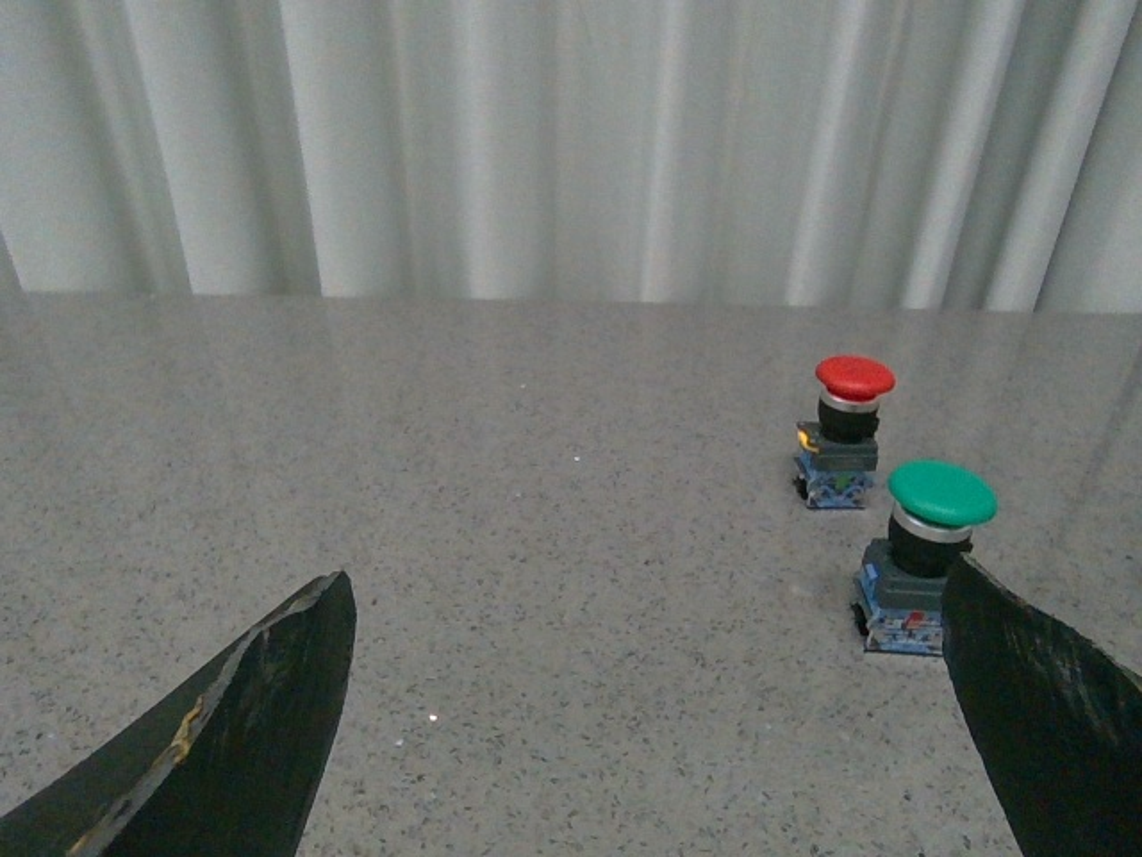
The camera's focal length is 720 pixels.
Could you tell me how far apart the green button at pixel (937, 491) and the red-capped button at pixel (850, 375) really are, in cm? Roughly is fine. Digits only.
11
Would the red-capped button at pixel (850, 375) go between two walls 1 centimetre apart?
no
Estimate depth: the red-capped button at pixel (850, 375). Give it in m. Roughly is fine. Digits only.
0.35
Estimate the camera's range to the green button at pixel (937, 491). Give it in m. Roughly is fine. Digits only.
0.26
